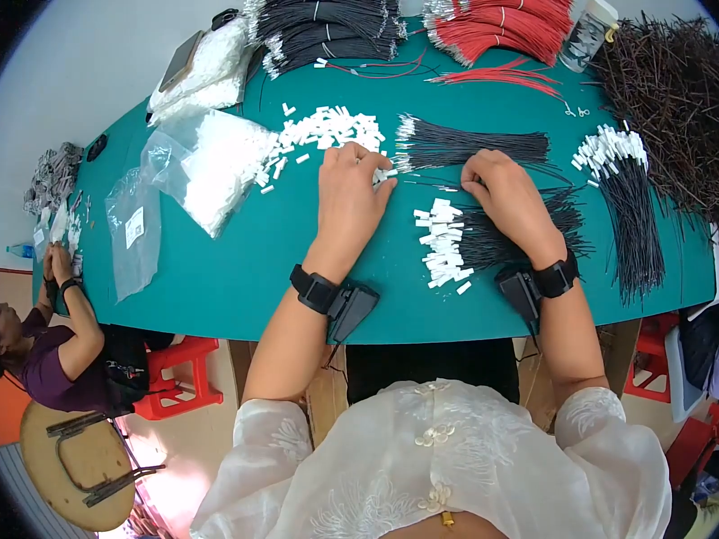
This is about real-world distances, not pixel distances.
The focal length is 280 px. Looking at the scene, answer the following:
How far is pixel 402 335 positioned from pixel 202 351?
1.081m

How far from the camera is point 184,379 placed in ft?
4.092

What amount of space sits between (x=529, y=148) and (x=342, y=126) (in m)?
0.272

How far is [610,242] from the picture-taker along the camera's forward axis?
284 millimetres

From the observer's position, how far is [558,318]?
0.247 metres

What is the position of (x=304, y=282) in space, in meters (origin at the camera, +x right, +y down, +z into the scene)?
(-0.058, 0.013, 0.291)

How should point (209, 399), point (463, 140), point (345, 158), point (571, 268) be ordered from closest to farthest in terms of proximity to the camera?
1. point (571, 268)
2. point (345, 158)
3. point (463, 140)
4. point (209, 399)

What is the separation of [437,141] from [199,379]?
51.01 inches

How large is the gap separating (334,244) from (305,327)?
96 millimetres

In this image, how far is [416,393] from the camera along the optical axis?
31.9 cm

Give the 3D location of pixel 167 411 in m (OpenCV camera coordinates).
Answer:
(-0.805, 0.573, 0.823)

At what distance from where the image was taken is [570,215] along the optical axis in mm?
299

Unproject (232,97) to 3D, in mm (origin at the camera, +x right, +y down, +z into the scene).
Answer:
(-230, -305, 386)

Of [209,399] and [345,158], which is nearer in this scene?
[345,158]

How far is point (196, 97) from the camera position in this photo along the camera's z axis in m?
0.374

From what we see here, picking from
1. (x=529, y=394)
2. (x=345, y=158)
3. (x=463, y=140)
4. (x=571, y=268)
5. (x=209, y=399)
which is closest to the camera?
(x=571, y=268)

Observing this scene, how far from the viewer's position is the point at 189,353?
98.7cm

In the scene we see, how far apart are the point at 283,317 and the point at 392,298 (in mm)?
133

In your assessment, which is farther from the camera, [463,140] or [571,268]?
[463,140]

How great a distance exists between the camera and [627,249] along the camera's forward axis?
270mm

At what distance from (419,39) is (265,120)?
1.010 ft

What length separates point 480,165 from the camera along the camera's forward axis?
0.883 feet

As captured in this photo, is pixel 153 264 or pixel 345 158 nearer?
pixel 345 158
